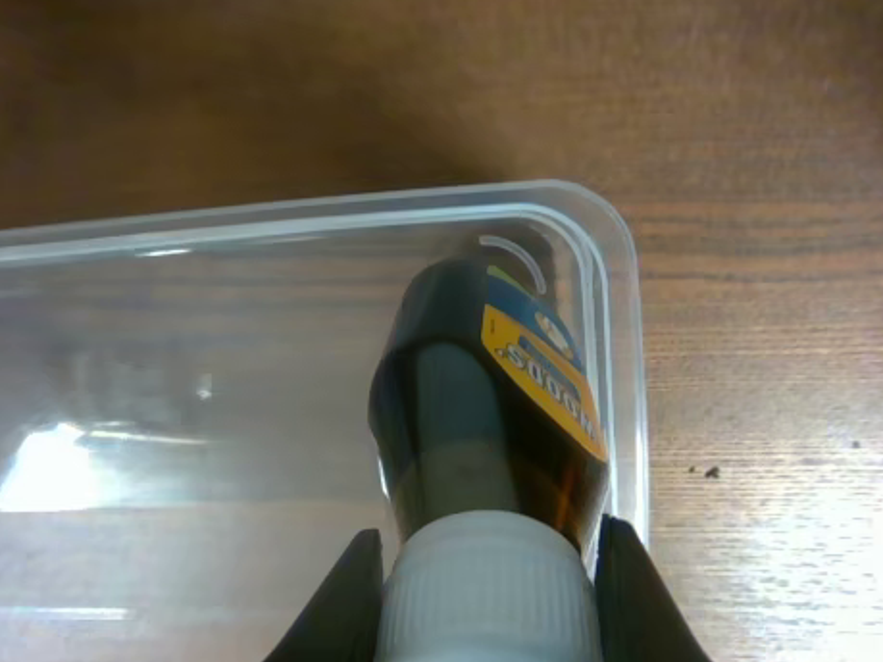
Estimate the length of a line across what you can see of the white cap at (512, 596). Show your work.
Physical span: about 2.4 cm
Edge pixels: (385, 596), (593, 596)
Apparent span = 593 - 385 = 208 px
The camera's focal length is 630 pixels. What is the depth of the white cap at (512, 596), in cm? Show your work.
Depth = focal length * physical span / apparent span = 630 * 2.4 / 208 = 7.3 cm
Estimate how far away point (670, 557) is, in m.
0.26
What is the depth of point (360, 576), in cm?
7.5
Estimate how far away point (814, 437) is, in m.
0.24
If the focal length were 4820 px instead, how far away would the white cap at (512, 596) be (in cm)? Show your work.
Depth = focal length * physical span / apparent span = 4820 * 2.4 / 208 = 55.6 cm
